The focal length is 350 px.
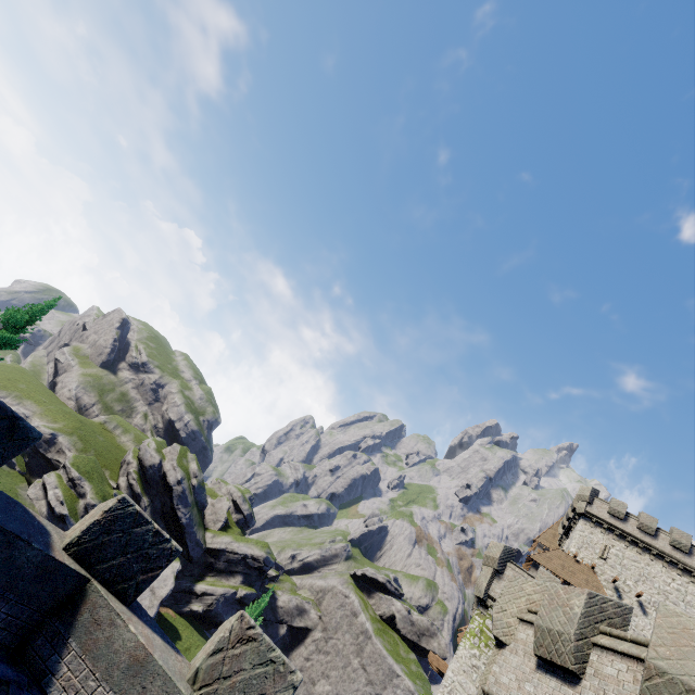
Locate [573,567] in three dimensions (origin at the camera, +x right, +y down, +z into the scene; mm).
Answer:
(21542, 20922, 33062)

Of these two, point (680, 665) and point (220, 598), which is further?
point (220, 598)

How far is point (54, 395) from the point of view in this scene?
2420 inches

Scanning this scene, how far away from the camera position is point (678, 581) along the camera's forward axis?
104 feet

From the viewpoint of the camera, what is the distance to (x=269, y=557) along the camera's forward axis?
5494 centimetres

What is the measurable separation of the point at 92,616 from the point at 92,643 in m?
0.31

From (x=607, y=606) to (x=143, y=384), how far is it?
277 ft

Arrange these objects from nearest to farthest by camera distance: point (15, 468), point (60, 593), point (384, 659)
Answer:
point (60, 593)
point (15, 468)
point (384, 659)

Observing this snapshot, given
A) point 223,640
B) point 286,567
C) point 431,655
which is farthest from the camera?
point 286,567

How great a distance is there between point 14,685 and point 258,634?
9.61 ft

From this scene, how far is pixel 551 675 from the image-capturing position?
8562mm

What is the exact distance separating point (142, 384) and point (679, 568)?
289 feet

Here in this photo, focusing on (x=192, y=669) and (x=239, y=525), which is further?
(x=239, y=525)

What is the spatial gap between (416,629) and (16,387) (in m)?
74.7

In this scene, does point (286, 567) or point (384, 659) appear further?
point (286, 567)

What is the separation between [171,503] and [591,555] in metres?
52.4

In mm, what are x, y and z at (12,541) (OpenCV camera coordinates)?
(-4210, 2436, 4367)

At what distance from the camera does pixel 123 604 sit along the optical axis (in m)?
5.23

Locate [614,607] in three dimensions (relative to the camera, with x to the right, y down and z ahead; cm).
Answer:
(671, 655, 875)

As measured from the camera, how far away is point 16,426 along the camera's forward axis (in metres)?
4.37

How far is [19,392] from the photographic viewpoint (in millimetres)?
51250

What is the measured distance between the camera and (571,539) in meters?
36.5

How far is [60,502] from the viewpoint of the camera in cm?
4050
